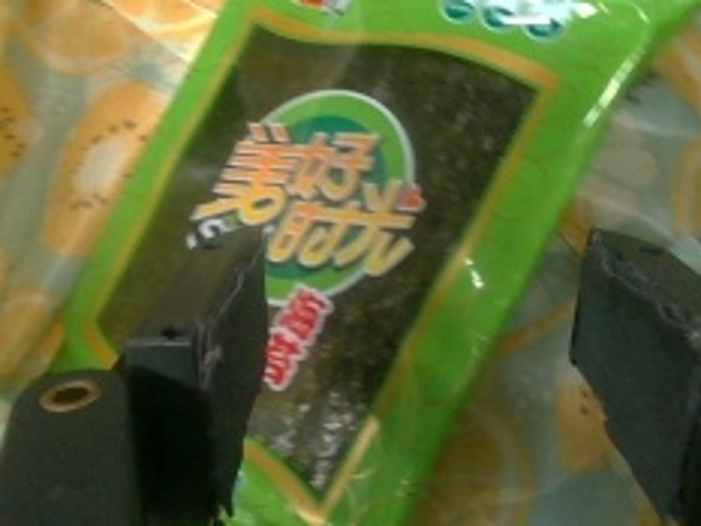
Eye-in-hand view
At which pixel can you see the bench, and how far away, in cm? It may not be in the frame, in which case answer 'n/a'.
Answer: n/a
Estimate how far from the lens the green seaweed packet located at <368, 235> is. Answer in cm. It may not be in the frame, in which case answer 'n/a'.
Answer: Roughly 13.8 centimetres.
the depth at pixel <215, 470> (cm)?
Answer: 7.7 centimetres.
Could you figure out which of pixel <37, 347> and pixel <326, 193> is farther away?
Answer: I think pixel <37, 347>.
